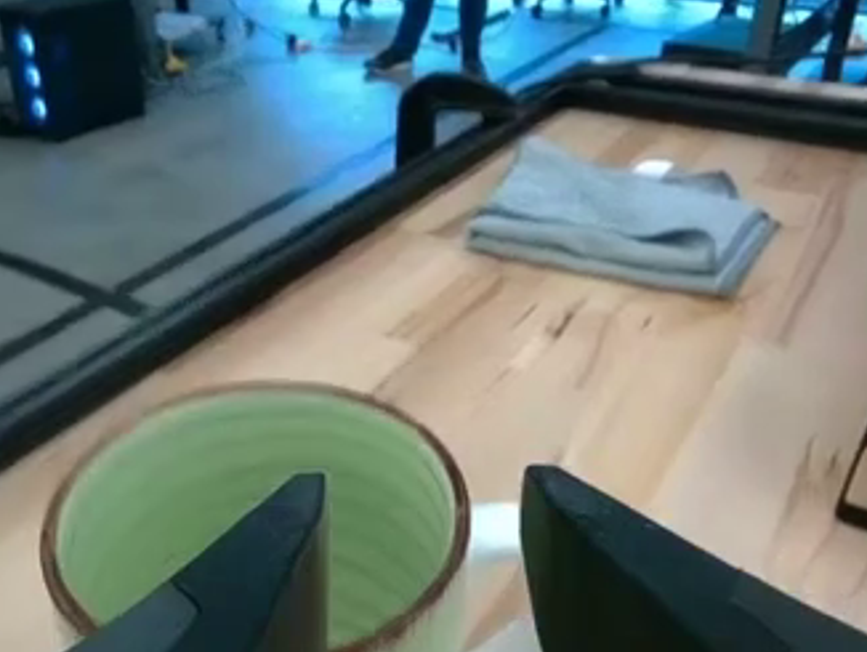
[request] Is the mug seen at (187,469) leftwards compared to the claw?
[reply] yes
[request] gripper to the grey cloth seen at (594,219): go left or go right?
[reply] right
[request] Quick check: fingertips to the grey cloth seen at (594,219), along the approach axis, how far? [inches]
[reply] 16.2 in
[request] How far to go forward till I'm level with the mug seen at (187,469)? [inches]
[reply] 3.7 in
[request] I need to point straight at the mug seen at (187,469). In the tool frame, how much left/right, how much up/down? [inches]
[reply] left 1.9 in, then down 1.7 in
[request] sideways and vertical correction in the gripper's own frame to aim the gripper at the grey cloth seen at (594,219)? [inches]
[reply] right 5.4 in, then down 1.6 in
